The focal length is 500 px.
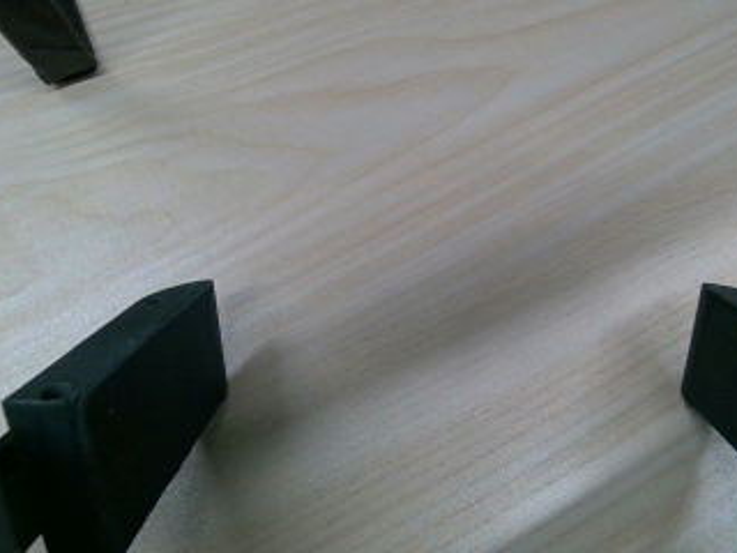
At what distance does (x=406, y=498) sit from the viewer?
0.123 m

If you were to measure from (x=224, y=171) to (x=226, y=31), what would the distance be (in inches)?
2.97

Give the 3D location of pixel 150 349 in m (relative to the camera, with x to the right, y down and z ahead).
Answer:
(-0.033, 0.011, 0.080)

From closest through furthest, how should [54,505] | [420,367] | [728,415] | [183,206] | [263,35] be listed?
[54,505]
[728,415]
[420,367]
[183,206]
[263,35]

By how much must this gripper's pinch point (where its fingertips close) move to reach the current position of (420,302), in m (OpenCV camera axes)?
(-0.004, 0.000, 0.035)

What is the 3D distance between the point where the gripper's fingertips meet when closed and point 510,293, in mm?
43

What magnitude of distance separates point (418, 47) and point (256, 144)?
0.259 ft

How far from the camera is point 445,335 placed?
5.63 inches

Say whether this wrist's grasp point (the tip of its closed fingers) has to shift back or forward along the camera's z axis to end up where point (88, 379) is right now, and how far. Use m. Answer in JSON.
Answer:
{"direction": "back", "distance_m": 0.044}

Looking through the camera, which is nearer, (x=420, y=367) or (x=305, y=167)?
(x=420, y=367)

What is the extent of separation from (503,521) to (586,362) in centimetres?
4.9

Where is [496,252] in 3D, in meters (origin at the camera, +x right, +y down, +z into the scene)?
(0.040, -0.008, 0.155)

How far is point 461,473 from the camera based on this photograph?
0.410 ft

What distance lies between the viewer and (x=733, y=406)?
90 mm

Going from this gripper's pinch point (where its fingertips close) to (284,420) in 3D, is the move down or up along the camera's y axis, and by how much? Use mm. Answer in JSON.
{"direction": "down", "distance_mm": 31}

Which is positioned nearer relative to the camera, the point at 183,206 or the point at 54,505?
the point at 54,505

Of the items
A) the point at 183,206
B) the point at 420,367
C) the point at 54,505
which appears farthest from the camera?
the point at 183,206

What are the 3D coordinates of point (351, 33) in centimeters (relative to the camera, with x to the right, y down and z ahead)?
(-0.7, -10.1, 20.9)

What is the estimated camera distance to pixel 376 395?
0.136 m

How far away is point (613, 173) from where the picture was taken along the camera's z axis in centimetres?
16.7

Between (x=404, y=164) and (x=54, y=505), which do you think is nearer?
(x=54, y=505)

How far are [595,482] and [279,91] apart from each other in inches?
6.63

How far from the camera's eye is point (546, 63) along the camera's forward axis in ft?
0.642

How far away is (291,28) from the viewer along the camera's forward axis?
0.212 m

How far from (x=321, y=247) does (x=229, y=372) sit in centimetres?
4.7

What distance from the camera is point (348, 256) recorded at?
156mm

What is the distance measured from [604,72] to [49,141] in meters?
0.211
